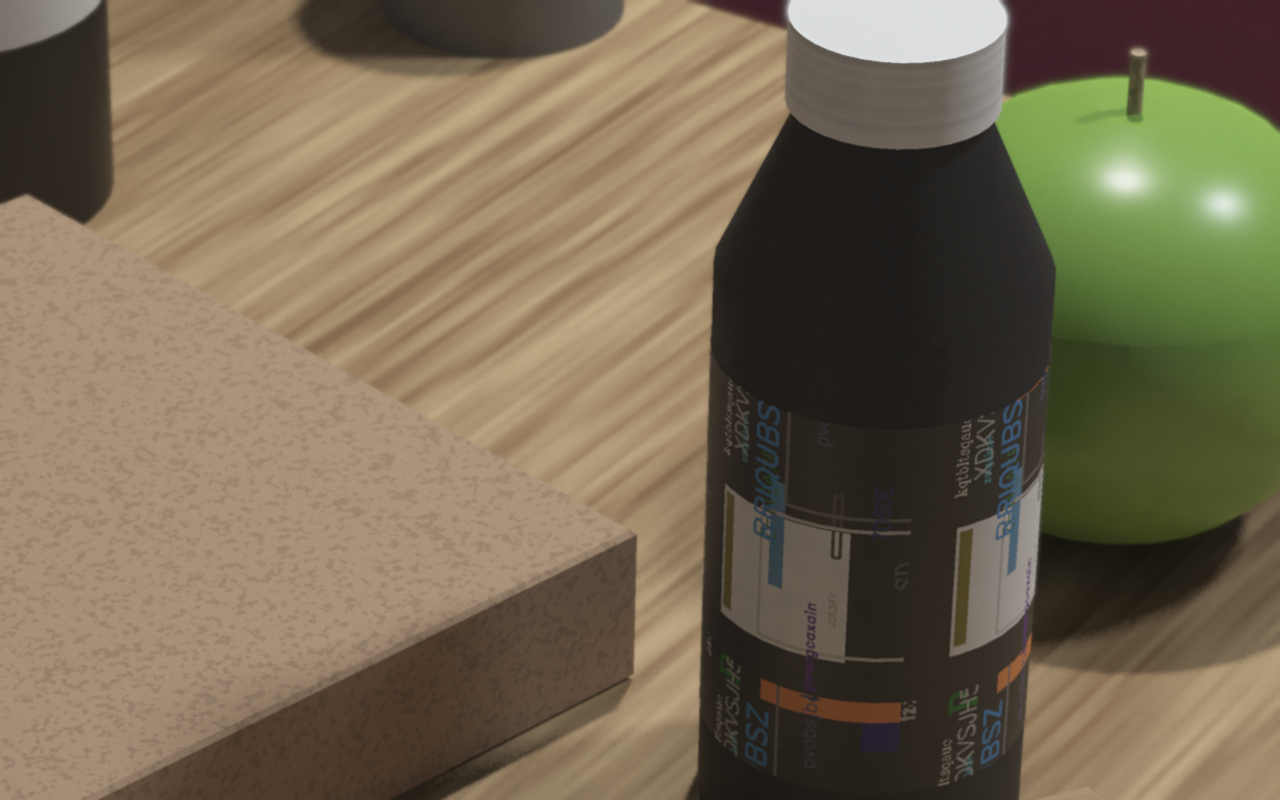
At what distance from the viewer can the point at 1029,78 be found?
1.37 meters

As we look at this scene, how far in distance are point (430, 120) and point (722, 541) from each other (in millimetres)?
238

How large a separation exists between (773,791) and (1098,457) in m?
0.09

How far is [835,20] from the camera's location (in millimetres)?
677

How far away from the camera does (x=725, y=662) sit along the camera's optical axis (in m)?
0.72

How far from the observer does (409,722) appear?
0.73 meters

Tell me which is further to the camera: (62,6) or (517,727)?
(62,6)

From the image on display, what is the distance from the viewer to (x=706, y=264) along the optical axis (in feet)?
2.90

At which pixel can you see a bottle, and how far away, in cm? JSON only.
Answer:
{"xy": [876, 425], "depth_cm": 68.3}

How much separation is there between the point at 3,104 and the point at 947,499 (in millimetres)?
242

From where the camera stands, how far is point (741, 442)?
0.70 metres

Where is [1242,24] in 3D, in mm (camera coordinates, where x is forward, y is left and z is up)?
(1326, -161, 100)

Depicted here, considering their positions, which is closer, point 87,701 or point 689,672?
point 87,701

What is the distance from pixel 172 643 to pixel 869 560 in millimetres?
105

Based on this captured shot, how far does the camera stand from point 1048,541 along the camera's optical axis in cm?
80.4

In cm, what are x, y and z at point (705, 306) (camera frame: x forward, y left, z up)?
(86.9, -1.1, 1.6)

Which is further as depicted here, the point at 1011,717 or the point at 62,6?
the point at 62,6

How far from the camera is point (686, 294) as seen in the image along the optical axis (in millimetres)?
873
